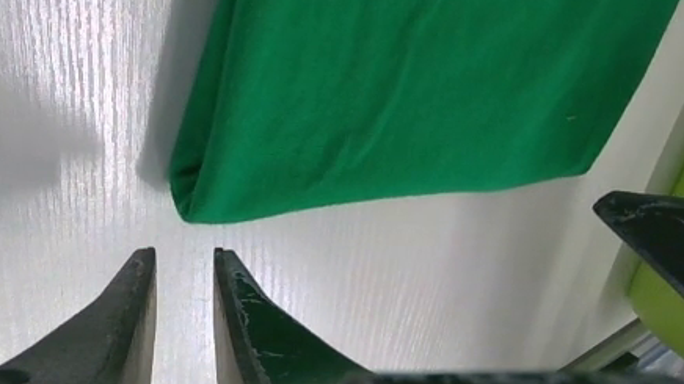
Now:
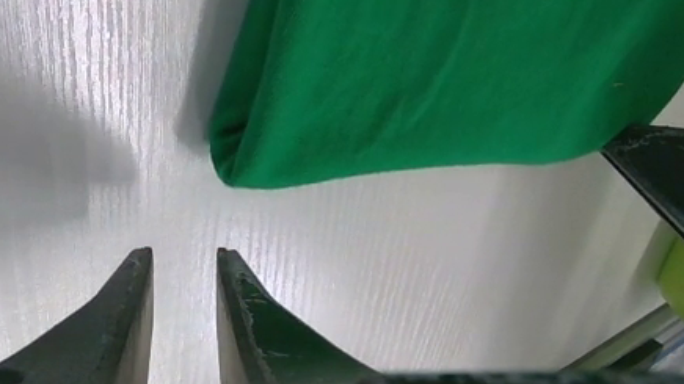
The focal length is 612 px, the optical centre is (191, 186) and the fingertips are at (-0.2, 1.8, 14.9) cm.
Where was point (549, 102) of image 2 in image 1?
[495, 135]
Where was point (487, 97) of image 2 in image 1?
[432, 133]
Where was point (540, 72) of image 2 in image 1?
[482, 109]
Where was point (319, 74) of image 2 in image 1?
[266, 119]
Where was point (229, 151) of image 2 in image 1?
[187, 190]
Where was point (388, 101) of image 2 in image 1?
[335, 140]
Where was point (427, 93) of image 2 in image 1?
[372, 132]
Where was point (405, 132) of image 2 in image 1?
[352, 168]
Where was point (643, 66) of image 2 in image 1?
[586, 99]
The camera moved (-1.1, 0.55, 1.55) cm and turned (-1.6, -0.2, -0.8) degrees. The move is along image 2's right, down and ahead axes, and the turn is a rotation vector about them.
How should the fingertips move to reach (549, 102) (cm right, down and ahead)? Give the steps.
In image 1: (495, 135)
Lens distortion: small
Corrected for the turn = (495, 135) rotated by (1.6, 0.2, 0.8) degrees = (499, 122)
Disparity in x = 499 − 549 = -50 px
Pixels from centre = 499 − 191 = 308 px
Depth = (focal length × move right − pixels from centre × move ahead) / disparity = (612 × (-1.1) − 308 × 1.55) / (-50) = (-673.2 − 477.4) / (-50) = -1150.6 / (-50) = 23.0 cm
Right of the camera ≈ 13.6 cm
Down from the camera ≈ -3.2 cm
Offset = (right, down, depth) − fingertips = (13.6, -3.2, 23.0) − (-0.2, 1.8, 14.9) = (13.8, -5.0, 8.1) cm
Would closing now pinch that exact spot? no
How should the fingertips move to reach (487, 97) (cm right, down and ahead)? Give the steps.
In image 1: (432, 133)
Lens distortion: small
Corrected for the turn = (432, 133) rotated by (1.6, 0.2, 0.8) degrees = (436, 119)
Disparity in x = 436 − 487 = -51 px
Pixels from centre = 436 − 191 = 245 px
Depth = (focal length × move right − pixels from centre × move ahead) / disparity = (612 × (-1.1) − 245 × 1.55) / (-51) = (-673.2 − 379.75) / (-51) = -1052.95 / (-51) = 20.6 cm
Right of the camera = (x − centre x) × depth / focal length = (487 − 191) × 20.6 / 612 = 10.0 cm
Down from the camera = (y − centre y) × depth / focal length = (97 − 186) × 20.6 / 612 = -3.0 cm
Offset = (right, down, depth) − fingertips = (10.0, -3.0, 20.6) − (-0.2, 1.8, 14.9) = (10.2, -4.8, 5.7) cm
Would closing now pinch that exact spot? no
